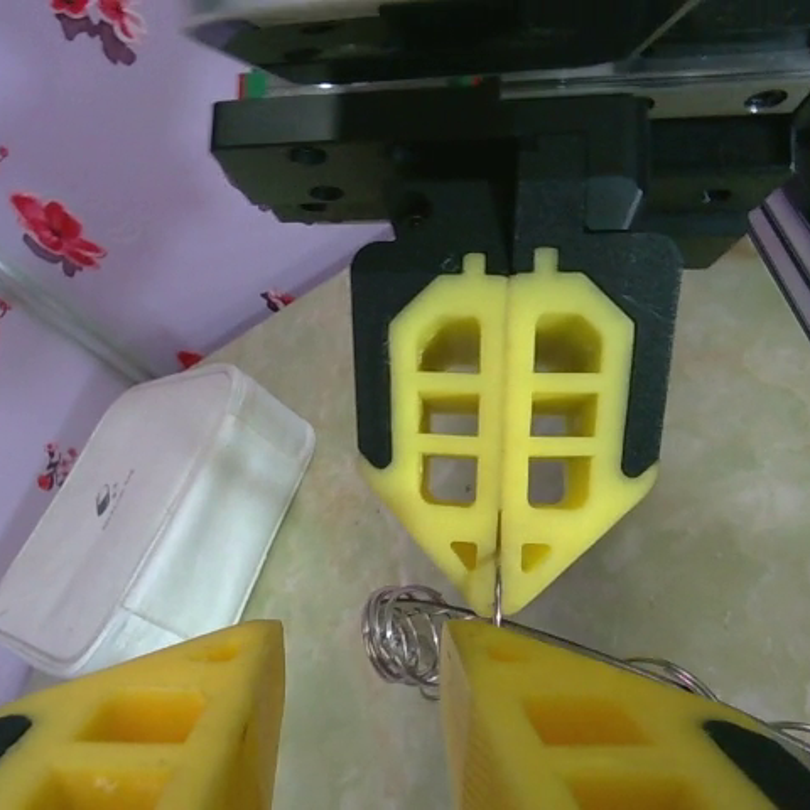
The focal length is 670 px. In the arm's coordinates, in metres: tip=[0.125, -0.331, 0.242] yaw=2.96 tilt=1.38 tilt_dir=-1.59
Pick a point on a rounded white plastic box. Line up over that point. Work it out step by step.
Rounded white plastic box: at (140, 561)
Where the gripper would land: below the image
Error right in the image ≈ -0.302 m
Error up in the image ≈ 0.201 m
Image right, in the arm's axes = (cos(yaw), sin(yaw)) = (cos(2.96), sin(2.96)) = (-0.984, 0.181)
Image up, in the arm's axes = (-sin(yaw), cos(yaw)) = (-0.181, -0.984)
Move = error right × image right + error up × image up = -0.302 × (-0.984, 0.181) + 0.201 × (-0.181, -0.984) = (0.261, -0.252) m
New position = tip + move = (0.125, -0.331) + (0.261, -0.252) = (0.386, -0.583) m
Length of the move = √(0.261² + (-0.252)²) = 0.363 m
Lined up before the move (within 0.02 m)? 0.363 ≥ 0.02, so no
